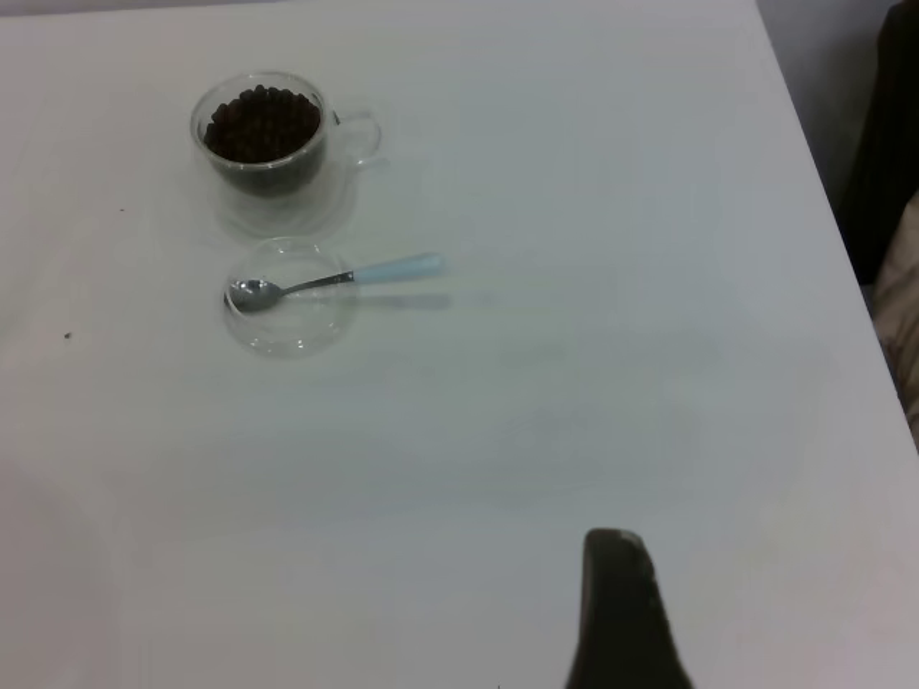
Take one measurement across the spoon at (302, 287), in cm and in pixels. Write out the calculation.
Actual span ≈ 14.4 cm
Edges: (224, 299), (443, 267)
Span in pixels = √((443 − 224)² + (299 − 267)²) = 221 px
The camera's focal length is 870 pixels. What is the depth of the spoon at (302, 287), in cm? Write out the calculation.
Distance = focal length × actual span / span in pixels = 870 × 14.4 / 221 = 56.7 cm
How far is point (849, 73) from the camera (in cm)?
85.0
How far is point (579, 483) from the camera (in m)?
0.498
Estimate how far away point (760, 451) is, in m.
0.505
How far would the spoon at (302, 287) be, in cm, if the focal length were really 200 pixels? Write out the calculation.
Distance = focal length × actual span / span in pixels = 200 × 14.4 / 221 = 13.0 cm
